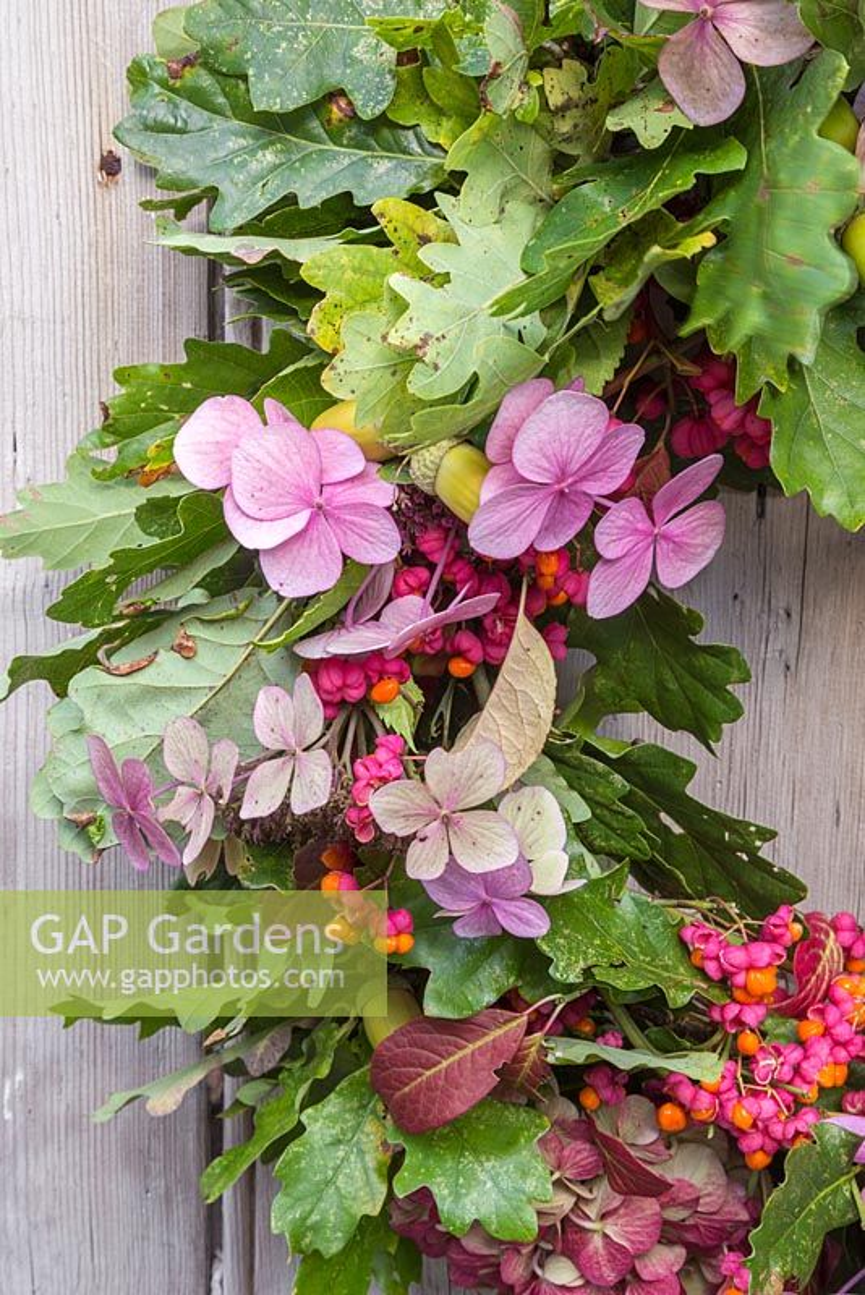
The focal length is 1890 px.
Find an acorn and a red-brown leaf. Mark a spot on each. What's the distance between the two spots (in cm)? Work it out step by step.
Acorn: at (357, 434), depth: about 49.3 cm
Red-brown leaf: at (443, 1065), depth: about 50.8 cm
Offset across the image: about 16.9 cm
Depth offset = 50.8 - 49.3 = 1.5 cm
Total distance = sqrt(offset across the image^2 + depth offset^2) = sqrt(16.9^2 + 1.5^2) = 17.0 cm
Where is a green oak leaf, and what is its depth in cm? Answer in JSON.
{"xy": [263, 148], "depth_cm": 52.3}
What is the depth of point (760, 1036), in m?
0.515
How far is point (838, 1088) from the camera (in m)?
0.522
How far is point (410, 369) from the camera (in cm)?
48.2
